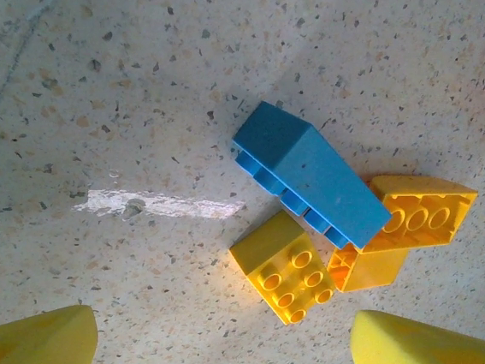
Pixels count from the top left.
Side of the blue lego at (285,152) the gripper is on (as seen in the image): left
In image coordinates, the yellow lego at (278,259) lies on the following side of the gripper: right.
The blue lego at (285,152) is the target; the vertical direction the yellow lego at (278,259) needs to travel in the image is up.
